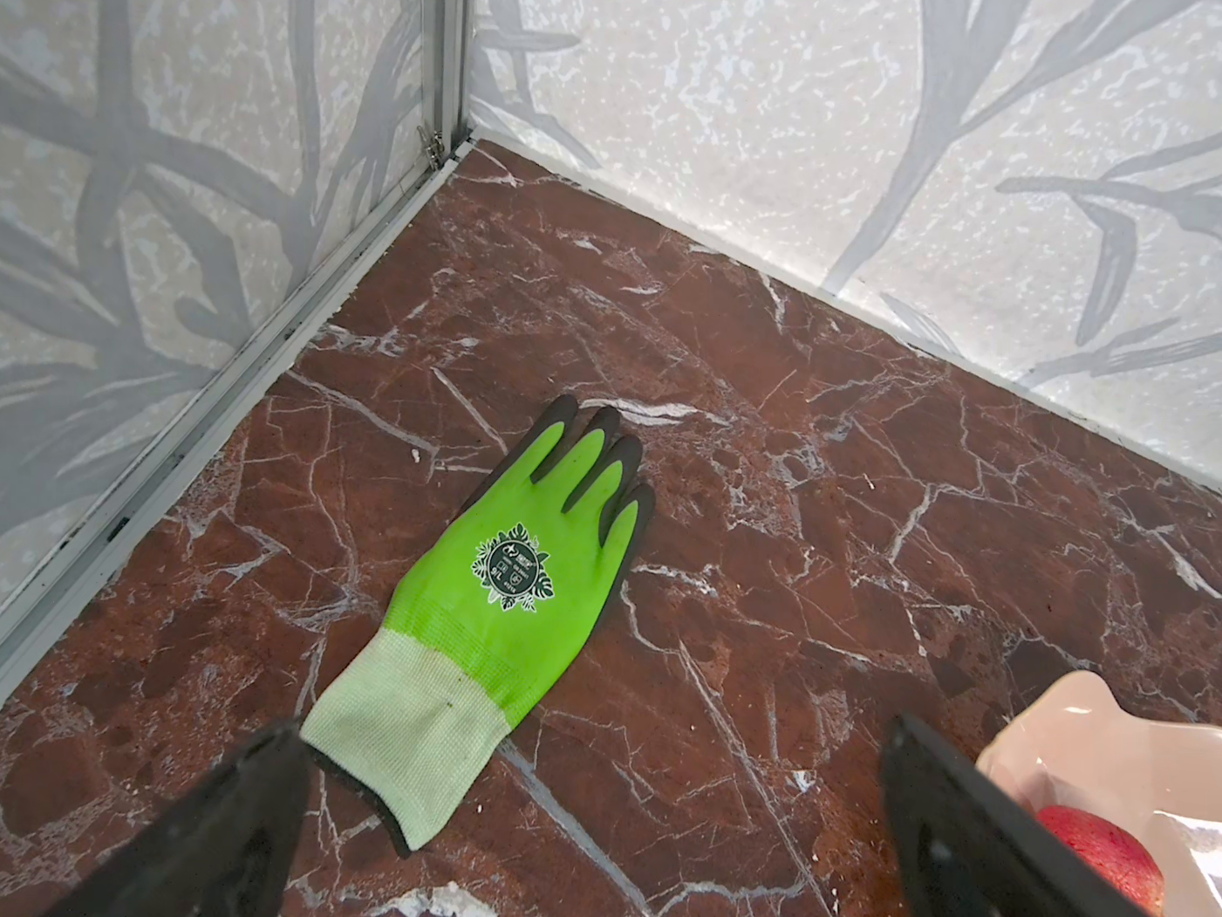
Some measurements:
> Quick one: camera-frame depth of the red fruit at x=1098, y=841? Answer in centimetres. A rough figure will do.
The estimated depth of the red fruit at x=1098, y=841 from the camera is 29 cm.
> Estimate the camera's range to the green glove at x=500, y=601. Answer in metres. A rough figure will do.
The depth of the green glove at x=500, y=601 is 0.32 m.
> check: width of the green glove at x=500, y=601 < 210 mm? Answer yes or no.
Yes.
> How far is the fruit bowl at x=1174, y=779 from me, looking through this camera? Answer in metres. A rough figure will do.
The distance from the camera to the fruit bowl at x=1174, y=779 is 0.33 m.
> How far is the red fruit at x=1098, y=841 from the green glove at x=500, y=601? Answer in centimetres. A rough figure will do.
The vector from the red fruit at x=1098, y=841 to the green glove at x=500, y=601 has a length of 32 cm.
